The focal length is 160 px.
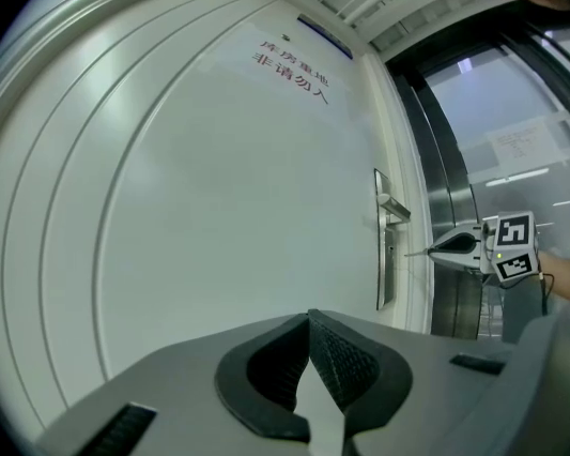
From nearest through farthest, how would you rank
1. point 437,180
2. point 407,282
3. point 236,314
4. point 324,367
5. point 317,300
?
point 324,367, point 236,314, point 317,300, point 407,282, point 437,180

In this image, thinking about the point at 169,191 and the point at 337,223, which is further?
the point at 337,223

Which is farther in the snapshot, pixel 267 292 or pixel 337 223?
pixel 337 223

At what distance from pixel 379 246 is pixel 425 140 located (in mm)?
738

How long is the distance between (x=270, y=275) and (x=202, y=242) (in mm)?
85

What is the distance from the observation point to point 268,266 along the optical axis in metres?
0.193

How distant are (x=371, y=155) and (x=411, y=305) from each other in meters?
0.400

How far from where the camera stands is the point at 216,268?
0.165 m

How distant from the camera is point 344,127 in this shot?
32.2 cm

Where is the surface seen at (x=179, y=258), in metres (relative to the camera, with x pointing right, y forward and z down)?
(-0.107, 0.149, 0.029)

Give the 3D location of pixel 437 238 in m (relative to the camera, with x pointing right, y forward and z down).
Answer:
(0.601, 0.470, 0.036)

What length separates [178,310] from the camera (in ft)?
0.454

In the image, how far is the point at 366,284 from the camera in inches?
10.86

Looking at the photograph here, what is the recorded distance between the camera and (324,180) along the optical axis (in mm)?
261

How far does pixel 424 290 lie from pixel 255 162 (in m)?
0.490

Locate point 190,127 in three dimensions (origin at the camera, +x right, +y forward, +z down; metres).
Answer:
(-0.117, 0.169, -0.121)

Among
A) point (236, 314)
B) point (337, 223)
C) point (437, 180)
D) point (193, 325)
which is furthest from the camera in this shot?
point (437, 180)

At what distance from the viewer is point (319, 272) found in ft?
0.745

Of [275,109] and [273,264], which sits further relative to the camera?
[275,109]

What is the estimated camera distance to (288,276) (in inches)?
7.98

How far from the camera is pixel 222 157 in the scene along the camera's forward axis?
7.28 inches

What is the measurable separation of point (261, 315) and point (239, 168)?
178 millimetres

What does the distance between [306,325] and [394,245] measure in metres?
0.344
